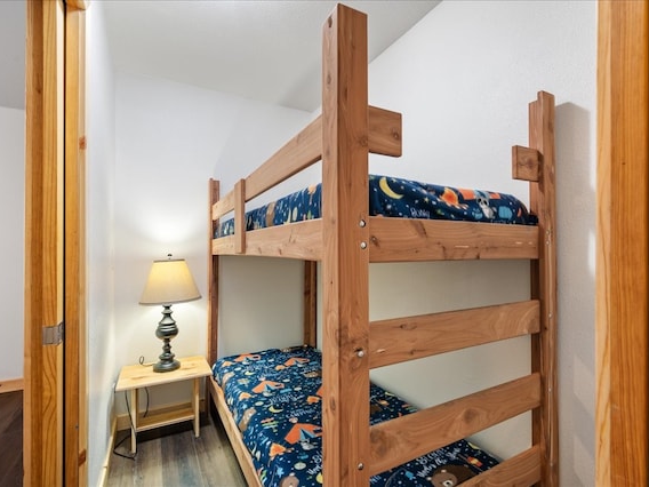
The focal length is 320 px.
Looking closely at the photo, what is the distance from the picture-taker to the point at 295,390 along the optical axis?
1870 millimetres

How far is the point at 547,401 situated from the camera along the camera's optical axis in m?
1.15

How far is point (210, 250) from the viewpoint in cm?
255

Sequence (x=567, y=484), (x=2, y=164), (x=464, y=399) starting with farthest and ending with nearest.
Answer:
(x=2, y=164) → (x=567, y=484) → (x=464, y=399)

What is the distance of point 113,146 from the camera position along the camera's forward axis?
2.27 metres

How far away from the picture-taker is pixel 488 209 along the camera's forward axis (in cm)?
105

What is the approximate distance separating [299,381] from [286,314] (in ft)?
2.84

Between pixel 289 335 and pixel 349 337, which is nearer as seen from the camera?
pixel 349 337

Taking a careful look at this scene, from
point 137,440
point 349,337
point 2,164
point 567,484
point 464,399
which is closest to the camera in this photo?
point 349,337

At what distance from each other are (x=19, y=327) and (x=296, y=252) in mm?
3161

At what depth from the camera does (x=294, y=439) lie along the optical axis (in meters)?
1.35

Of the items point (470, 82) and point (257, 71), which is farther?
point (257, 71)

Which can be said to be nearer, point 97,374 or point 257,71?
point 97,374

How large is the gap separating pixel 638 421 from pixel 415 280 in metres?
1.46

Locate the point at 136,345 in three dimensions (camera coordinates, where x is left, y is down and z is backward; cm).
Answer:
(134, 73, -237)

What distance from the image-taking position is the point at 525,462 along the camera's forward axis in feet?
3.61

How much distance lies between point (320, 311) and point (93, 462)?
177cm

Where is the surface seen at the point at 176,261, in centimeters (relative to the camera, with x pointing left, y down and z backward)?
(102, 12, -228)

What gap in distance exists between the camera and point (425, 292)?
1709mm

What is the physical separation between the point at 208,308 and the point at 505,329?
212 centimetres

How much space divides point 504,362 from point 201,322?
210 cm

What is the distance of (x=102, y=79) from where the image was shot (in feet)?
5.49

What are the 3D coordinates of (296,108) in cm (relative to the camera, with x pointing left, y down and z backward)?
(25, -122, -294)
